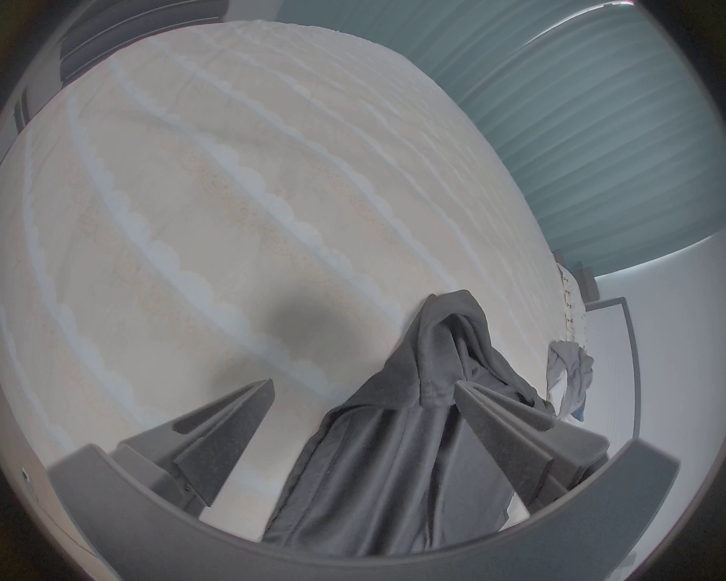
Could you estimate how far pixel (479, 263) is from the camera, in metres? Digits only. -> 0.255
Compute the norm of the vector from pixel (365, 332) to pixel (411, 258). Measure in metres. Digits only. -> 0.086
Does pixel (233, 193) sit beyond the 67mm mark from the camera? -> yes
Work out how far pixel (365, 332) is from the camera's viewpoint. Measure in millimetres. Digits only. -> 141
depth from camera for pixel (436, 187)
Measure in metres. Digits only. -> 0.244
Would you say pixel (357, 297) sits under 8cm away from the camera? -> no
